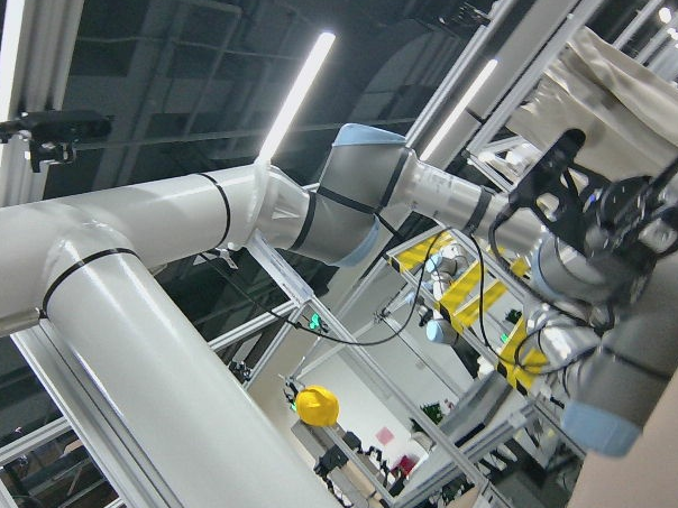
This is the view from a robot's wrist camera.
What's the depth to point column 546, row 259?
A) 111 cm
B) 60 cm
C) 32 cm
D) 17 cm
B) 60 cm
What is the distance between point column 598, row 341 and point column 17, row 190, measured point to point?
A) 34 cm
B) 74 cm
B) 74 cm
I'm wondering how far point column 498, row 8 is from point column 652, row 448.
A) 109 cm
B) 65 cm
A) 109 cm
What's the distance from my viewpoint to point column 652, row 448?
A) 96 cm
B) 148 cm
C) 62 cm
A) 96 cm
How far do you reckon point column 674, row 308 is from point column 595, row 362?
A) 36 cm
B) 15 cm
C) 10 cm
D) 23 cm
C) 10 cm
